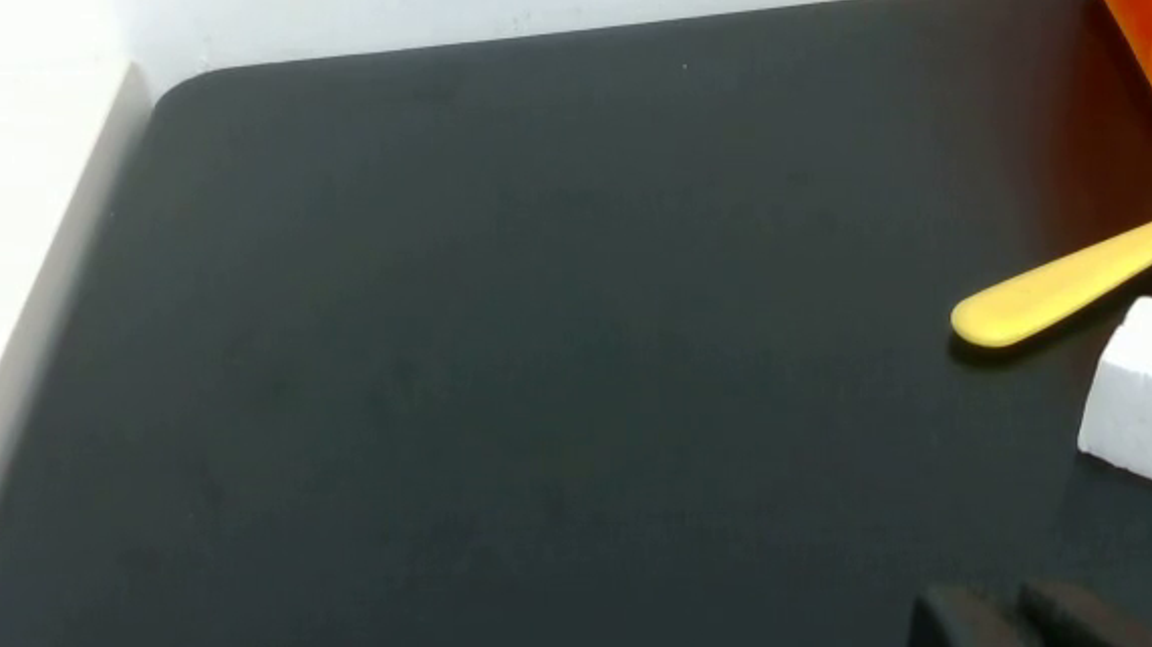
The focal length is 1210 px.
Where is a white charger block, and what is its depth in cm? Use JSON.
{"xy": [1126, 428], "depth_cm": 32.0}
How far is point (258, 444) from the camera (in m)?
0.38
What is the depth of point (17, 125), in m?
0.54
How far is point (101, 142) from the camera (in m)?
0.52
